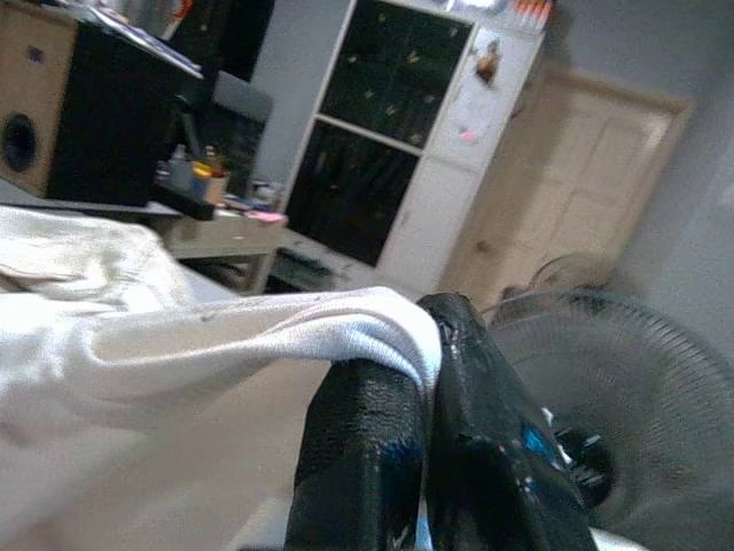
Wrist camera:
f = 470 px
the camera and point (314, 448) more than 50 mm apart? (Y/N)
Y

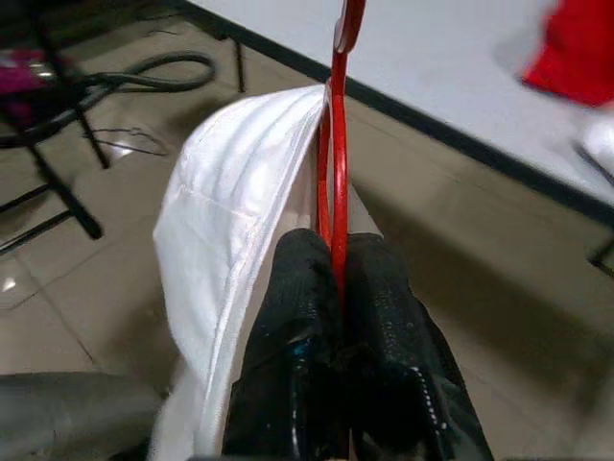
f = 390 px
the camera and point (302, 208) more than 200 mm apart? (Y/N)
N

